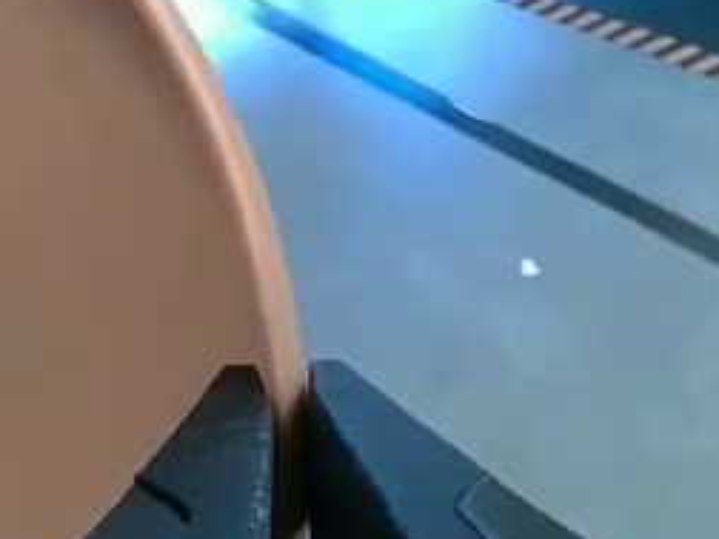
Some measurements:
Is the camera more than 0.24 m away from the point at x=158, y=406?

no

I need to know which of the point at x=89, y=423 and the point at x=346, y=112 is farther from the camera. Tell me briefly.

the point at x=346, y=112

Q: distance between the point at x=89, y=423 and the point at x=352, y=146? Tell me briefly.

roughly 2.05 m

How far is the point at x=158, y=406 to the point at x=403, y=95? Tell me briefly.

Somewhere around 2.24 m.

The point at x=657, y=526 is how far from the camera? Answer in a sentence.

The depth is 1.48 m.

Find the distance between the point at x=489, y=138 and the point at x=346, y=112. Tell me briefly.

Somewhere around 0.34 m.

